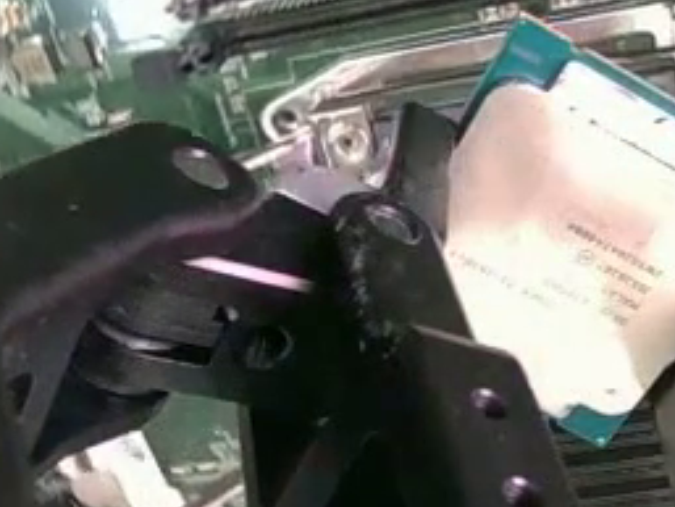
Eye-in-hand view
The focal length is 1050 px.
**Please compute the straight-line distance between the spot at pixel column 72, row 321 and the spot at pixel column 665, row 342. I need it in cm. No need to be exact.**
9 centimeters

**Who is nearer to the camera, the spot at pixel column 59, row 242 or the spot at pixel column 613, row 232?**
the spot at pixel column 59, row 242

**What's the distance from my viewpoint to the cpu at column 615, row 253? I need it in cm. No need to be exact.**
14 centimeters

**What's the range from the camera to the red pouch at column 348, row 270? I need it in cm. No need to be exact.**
not in view

